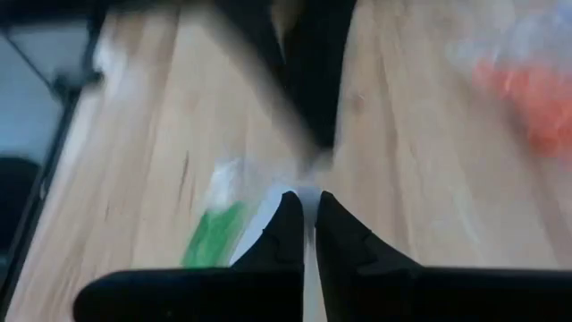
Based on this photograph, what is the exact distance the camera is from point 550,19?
0.257 m

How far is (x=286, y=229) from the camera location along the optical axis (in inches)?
2.98

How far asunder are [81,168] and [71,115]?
72 millimetres

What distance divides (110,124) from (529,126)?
15.00 inches

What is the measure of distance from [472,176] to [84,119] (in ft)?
1.213

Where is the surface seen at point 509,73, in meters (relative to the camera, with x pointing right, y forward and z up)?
(0.197, 0.252, 0.075)

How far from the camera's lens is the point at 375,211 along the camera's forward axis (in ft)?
0.728

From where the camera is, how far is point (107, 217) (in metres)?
0.252

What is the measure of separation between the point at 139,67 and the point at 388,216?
0.300m

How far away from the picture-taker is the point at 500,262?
19.6cm

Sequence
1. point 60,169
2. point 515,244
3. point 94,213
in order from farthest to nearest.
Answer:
1. point 60,169
2. point 94,213
3. point 515,244

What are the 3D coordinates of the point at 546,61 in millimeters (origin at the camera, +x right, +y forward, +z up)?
(213, 235, 80)

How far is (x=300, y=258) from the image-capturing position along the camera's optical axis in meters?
0.063

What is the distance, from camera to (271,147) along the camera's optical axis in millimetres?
258

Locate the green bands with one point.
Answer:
[213,234]

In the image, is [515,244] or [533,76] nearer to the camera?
[515,244]

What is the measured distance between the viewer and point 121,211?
25.3cm

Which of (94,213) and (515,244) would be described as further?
(94,213)
